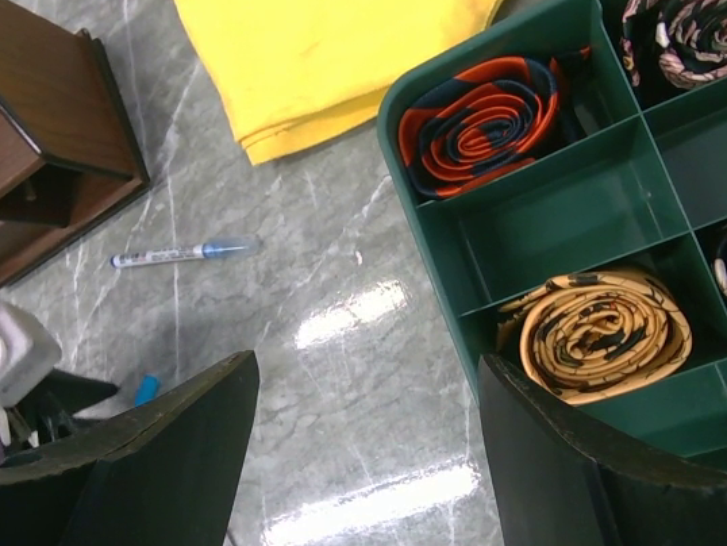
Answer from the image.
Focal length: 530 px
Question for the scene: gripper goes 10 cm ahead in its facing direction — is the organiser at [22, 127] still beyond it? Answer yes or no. Yes
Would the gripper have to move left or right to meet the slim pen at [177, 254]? left
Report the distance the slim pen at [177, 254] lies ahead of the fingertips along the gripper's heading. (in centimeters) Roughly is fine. 20
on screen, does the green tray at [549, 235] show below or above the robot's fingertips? Above
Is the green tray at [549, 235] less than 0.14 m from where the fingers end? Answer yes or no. No
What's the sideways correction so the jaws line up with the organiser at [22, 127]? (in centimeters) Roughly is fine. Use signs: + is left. 22
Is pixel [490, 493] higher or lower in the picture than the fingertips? Lower
